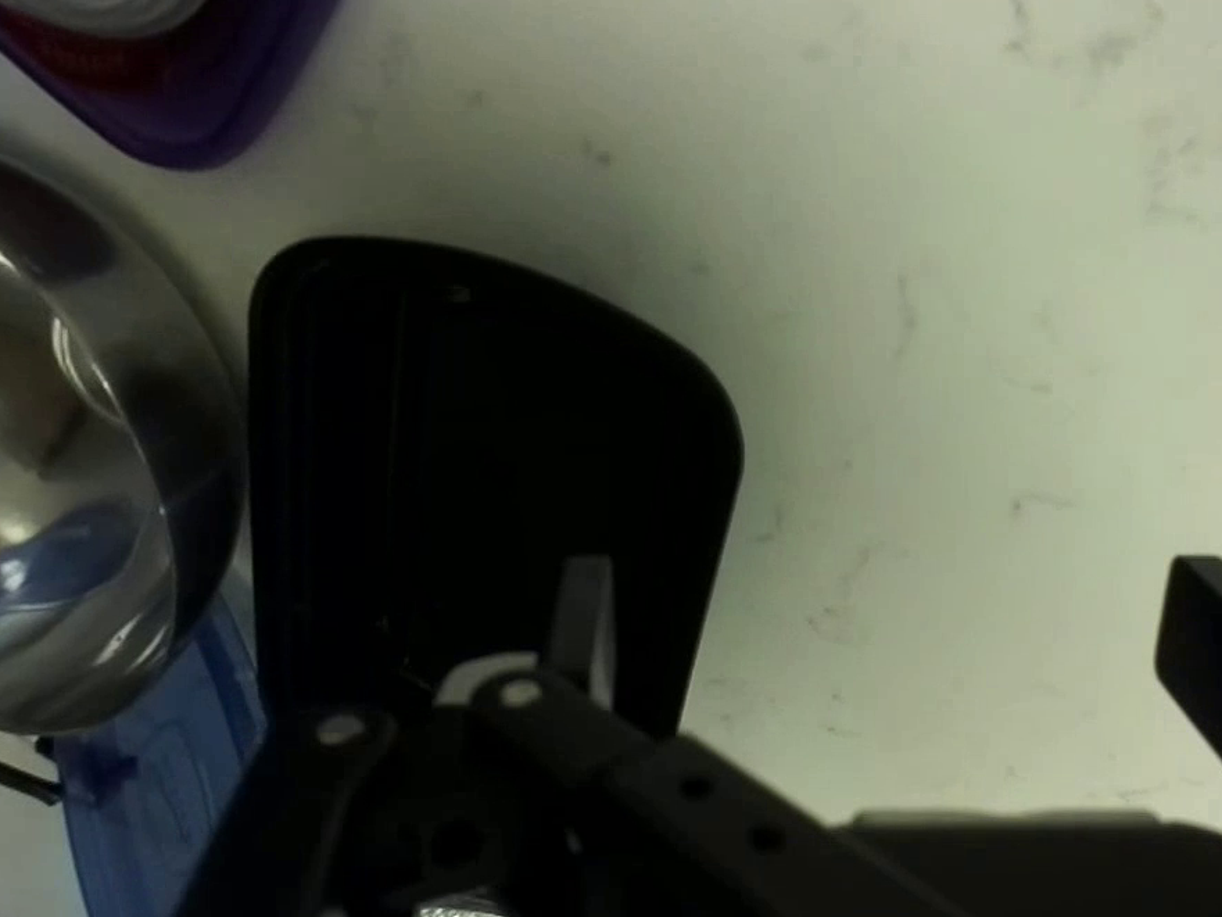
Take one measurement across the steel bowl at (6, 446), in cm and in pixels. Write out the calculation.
Real span ≈ 18.5 cm
Opposite edges: (26, 171), (26, 734)
Span in pixels = 734 − 171 = 563 px
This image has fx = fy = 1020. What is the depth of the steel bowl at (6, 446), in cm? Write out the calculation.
Depth = focal length × real span ÷ span in pixels = 1020 × 18.5 ÷ 563 = 33.5 cm
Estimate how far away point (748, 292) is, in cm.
30.3
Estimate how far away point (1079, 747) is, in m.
0.335
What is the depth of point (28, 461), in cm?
35.5
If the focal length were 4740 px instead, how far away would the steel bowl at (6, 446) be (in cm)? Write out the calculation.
Depth = focal length × real span ÷ span in pixels = 4740 × 18.5 ÷ 563 = 155.8 cm
